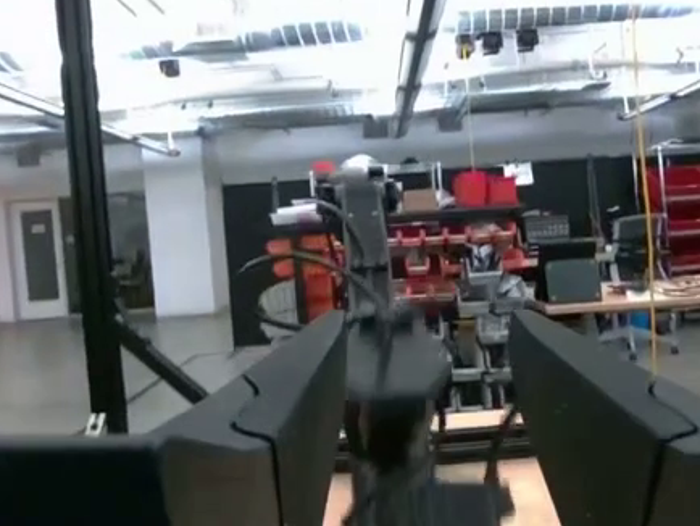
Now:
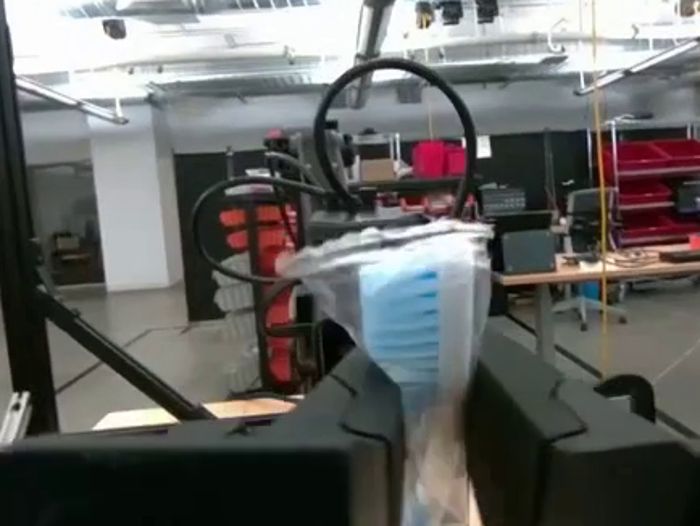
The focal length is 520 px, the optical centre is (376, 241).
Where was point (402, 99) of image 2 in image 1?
[443, 127]
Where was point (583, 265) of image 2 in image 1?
[629, 294]
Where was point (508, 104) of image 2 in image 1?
[550, 130]
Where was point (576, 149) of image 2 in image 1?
[621, 174]
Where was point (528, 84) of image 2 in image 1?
[570, 110]
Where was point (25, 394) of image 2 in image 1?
[101, 415]
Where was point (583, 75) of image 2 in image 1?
[626, 100]
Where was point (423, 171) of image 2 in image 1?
[465, 201]
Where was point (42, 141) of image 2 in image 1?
hidden
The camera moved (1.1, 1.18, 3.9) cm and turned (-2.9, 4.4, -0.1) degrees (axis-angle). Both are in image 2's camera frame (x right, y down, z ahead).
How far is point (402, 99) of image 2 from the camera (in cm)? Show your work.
Match in image 1: (443, 127)
Lens distortion: small
Without the rotation = (443, 127) rotated by (2.9, -4.4, 0.1) degrees = (404, 100)
Shift in x = 404 - 402 = 2 px, too small to triangulate
Estimated depth ≈ 521.6 cm
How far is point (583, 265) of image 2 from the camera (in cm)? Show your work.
Match in image 1: (629, 294)
Lens distortion: small
Without the rotation = (629, 294) rotated by (2.9, -4.4, 0.1) degrees = (580, 267)
Shift in x = 580 - 583 = -3 px, too small to triangulate
Estimated depth ≈ 241.3 cm
